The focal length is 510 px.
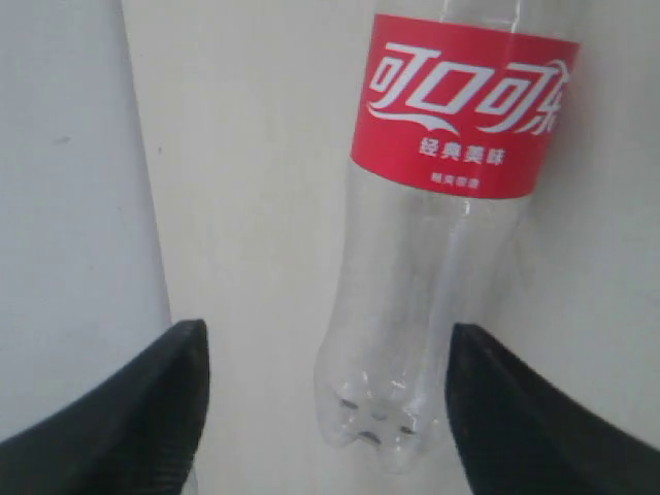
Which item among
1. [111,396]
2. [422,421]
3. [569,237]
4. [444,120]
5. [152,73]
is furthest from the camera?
[152,73]

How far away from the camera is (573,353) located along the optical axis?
0.647 ft

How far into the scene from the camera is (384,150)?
0.149 meters

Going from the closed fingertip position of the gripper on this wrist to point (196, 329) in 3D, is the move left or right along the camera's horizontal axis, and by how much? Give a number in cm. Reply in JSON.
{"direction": "left", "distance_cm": 3.0}

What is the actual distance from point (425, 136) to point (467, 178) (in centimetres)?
1.7

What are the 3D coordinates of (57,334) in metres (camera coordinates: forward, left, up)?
(0.257, 0.136, -0.055)

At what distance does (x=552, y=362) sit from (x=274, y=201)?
143 millimetres

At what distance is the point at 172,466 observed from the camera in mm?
96

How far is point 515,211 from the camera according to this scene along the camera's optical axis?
0.190m

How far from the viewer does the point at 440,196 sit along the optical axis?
15.9cm

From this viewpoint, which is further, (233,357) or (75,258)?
(233,357)

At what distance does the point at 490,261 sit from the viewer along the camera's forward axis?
0.205m

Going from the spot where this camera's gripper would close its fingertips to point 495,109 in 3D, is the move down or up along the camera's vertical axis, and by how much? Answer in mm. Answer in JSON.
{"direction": "up", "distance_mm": 62}

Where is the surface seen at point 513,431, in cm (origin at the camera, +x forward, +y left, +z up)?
(8.4, -3.0, -3.4)

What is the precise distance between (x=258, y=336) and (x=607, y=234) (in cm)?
18.3

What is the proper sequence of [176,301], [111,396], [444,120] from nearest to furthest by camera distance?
[111,396] < [444,120] < [176,301]

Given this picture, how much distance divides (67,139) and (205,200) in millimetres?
73

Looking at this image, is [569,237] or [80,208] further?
[80,208]

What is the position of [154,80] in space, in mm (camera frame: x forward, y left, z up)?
(277, 94, 78)

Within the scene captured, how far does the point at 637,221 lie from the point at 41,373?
268mm

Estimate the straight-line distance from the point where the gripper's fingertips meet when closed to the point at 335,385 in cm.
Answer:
15.4

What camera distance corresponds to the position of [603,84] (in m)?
0.170

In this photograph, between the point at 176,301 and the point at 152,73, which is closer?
the point at 152,73

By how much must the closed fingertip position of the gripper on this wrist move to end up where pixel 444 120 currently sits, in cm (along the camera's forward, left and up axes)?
(1.9, -3.0, 6.0)

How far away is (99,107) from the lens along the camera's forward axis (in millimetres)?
271

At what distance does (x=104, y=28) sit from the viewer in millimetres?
272

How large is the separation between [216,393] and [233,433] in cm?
2.8
